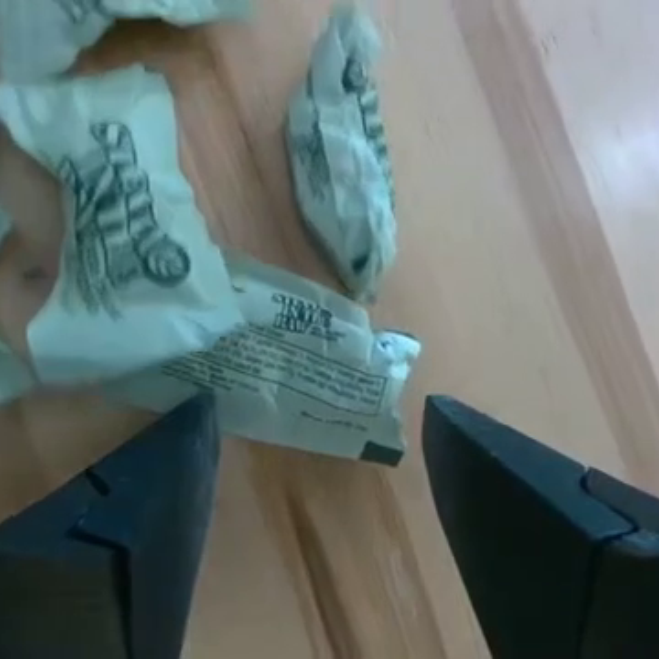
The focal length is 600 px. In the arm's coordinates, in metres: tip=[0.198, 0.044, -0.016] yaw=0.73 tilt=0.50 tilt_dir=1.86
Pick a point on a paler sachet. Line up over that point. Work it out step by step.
Paler sachet: at (301, 374)
Going straight down, the gripper lands at: (332, 427)
Offset right in the picture: about -0.008 m
Offset up in the picture: about 0.009 m
Picture right, in the arm's axes = (cos(yaw), sin(yaw)) = (cos(0.73), sin(0.73)) = (0.745, 0.667)
Picture up, in the arm's axes = (-sin(yaw), cos(yaw)) = (-0.667, 0.745)
Move = offset right * picture right + offset up * picture up = -0.008 * (0.745, 0.667) + 0.009 * (-0.667, 0.745) = (-0.012, 0.001) m
Goal = tip + move = (0.198, 0.044) + (-0.012, 0.001) = (0.186, 0.045) m
Length of the move = sqrt((-0.012)^2 + 0.001^2) = 0.012 m
Lined up before the move (within 0.02 m)? 0.012 < 0.02, so yes
